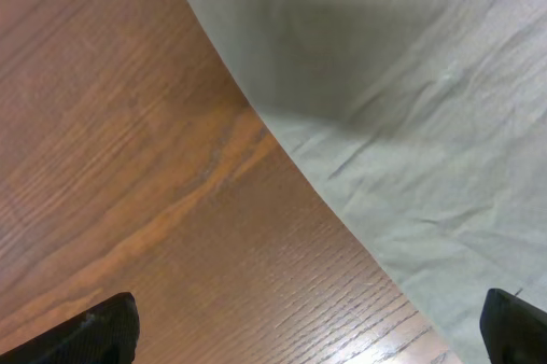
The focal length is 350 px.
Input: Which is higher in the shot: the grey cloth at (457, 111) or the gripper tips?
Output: The grey cloth at (457, 111).
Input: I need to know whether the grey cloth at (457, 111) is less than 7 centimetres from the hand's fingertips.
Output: No.
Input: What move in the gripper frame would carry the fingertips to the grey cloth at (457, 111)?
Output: 8.9 centimetres to the right, 2.9 centimetres up, 14.0 centimetres forward.
